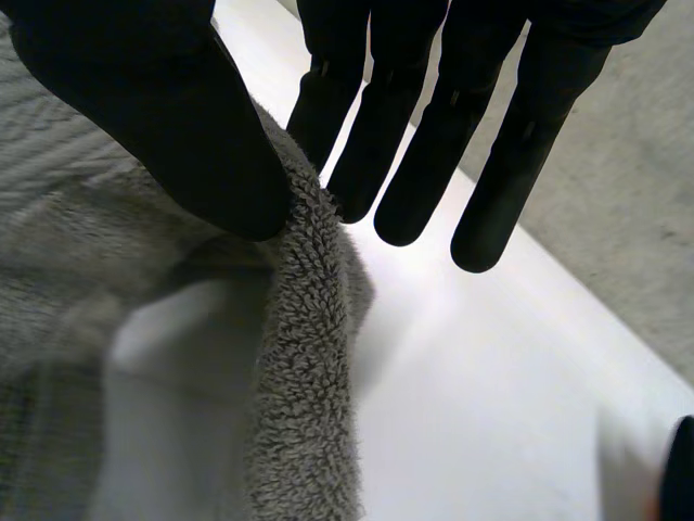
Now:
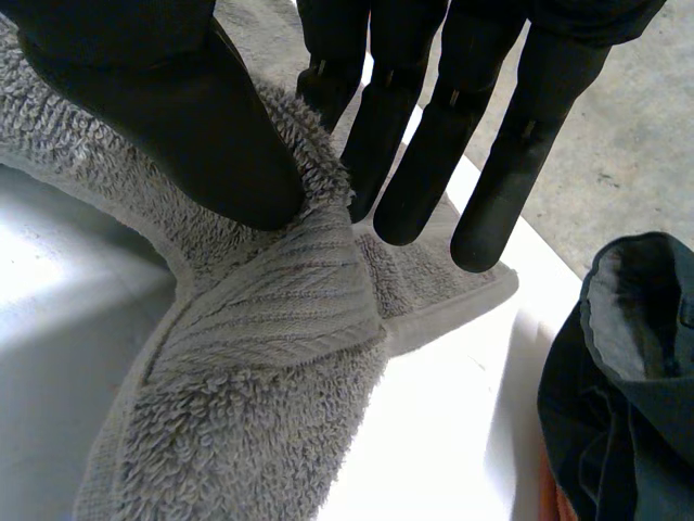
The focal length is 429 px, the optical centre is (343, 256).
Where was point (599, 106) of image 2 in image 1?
[656, 159]
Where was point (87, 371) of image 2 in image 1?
out of view
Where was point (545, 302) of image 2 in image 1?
[621, 397]
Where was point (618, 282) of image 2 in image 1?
out of view
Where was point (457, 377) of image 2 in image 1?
out of view
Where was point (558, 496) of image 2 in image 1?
out of view
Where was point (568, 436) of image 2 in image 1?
out of view
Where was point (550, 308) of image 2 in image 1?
[628, 406]
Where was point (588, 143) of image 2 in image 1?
[646, 199]
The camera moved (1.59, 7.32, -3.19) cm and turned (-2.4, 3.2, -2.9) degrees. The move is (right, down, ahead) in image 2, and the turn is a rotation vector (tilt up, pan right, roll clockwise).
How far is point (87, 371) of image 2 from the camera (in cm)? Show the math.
In image 1: out of view, so can't triangulate
Depth by eye ≈ 12.3 cm
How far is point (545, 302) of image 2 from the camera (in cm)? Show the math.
In image 1: (621, 397)
Lens distortion: small
Without the rotation = (621, 397) rotated by (2.4, -3.2, 2.9) degrees = (578, 386)
Disparity in y = 386 − 302 = 84 px
Pixels from centre = 386 − 256 = 130 px
Depth = (focal length × move down − pixels from centre × move ahead) / disparity = (429 × 7.32 − 130 × (-3.19)) / 84 = (3140.28 − (-414.7)) / 84 = 3554.98 / 84 = 42.3 cm
